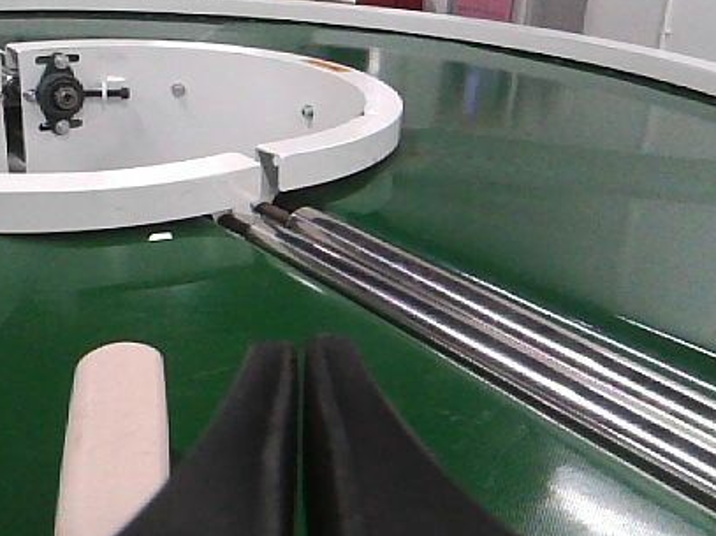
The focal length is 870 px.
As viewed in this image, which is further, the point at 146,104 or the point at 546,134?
the point at 146,104

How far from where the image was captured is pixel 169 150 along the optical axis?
1158 mm

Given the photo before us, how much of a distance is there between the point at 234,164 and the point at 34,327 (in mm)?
230

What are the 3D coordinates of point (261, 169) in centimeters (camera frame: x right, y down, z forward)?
(-7.8, -8.0, 69.7)

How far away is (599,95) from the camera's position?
1194 mm

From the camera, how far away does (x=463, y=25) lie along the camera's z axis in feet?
5.045

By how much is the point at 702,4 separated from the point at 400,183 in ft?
10.161

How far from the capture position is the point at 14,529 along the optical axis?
0.359 m

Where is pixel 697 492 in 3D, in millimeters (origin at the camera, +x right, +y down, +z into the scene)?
(153, 101, 422)

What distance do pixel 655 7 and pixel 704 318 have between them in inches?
130.93

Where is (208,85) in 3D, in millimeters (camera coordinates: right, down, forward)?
(-199, -246, 1138)

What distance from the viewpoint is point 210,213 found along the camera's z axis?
2.190 ft

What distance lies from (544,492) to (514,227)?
33.7 cm

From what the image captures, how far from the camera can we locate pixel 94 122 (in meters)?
1.129

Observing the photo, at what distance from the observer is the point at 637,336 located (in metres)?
0.560

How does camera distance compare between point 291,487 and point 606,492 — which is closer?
point 291,487

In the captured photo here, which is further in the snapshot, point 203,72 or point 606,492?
point 203,72

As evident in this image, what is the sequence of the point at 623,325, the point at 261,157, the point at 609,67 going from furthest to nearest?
1. the point at 609,67
2. the point at 261,157
3. the point at 623,325

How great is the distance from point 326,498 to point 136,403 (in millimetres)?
269

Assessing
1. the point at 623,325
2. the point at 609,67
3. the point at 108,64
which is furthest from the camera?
the point at 609,67

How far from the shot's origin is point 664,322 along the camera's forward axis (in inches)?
22.88

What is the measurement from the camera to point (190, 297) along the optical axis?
555mm

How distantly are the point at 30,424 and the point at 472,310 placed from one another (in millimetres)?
280
